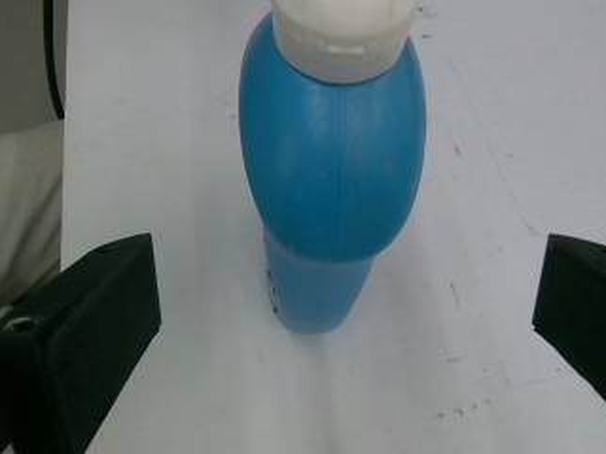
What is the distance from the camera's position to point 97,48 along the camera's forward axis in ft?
1.06

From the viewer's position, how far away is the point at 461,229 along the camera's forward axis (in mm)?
271

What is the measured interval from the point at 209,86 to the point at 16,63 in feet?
3.84

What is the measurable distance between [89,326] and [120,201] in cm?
22.6

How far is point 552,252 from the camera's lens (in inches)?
3.46

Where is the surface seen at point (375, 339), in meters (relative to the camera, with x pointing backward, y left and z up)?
(-0.243, -0.043, -0.067)

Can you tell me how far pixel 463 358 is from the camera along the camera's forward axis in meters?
0.24

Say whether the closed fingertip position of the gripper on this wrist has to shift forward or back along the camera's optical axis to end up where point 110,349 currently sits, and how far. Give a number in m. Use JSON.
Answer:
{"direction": "back", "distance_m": 0.038}

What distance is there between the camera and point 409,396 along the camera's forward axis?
0.756 ft

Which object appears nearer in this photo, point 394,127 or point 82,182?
point 394,127

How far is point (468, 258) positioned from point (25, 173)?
42.7 centimetres

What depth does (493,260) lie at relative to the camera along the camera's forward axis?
264mm

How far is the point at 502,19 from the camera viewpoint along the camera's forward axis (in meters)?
0.35

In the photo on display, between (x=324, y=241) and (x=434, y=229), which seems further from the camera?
(x=434, y=229)

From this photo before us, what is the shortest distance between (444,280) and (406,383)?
0.221 ft

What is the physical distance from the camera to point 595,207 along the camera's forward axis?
28.0 cm

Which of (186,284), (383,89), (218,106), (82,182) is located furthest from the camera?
(218,106)

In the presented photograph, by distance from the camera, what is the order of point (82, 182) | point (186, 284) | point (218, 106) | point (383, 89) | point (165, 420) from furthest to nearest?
1. point (218, 106)
2. point (82, 182)
3. point (186, 284)
4. point (165, 420)
5. point (383, 89)

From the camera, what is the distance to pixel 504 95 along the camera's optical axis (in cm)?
31.7

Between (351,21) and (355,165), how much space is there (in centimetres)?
3.2

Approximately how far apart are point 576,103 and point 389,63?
300 millimetres

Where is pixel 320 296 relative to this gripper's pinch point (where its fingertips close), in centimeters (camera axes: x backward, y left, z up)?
(-5.5, 0.3, -2.2)

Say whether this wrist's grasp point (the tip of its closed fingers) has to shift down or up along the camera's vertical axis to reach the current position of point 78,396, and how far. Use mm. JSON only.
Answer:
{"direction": "down", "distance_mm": 20}

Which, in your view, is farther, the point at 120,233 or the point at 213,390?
the point at 120,233

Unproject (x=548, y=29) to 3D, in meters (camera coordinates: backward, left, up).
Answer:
(-0.347, -0.210, 0.170)

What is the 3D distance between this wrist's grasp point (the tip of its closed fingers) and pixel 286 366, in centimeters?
14.5

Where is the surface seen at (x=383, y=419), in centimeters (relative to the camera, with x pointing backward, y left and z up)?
(-22.6, -4.4, -10.6)
